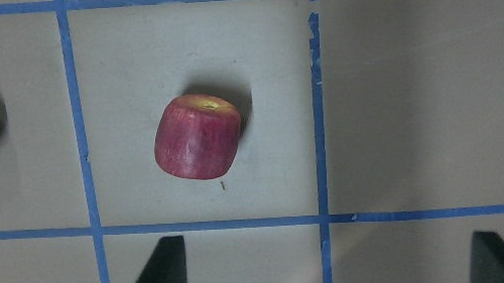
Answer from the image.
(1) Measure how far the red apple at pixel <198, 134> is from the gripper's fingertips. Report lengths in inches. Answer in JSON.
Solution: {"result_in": 10.0}
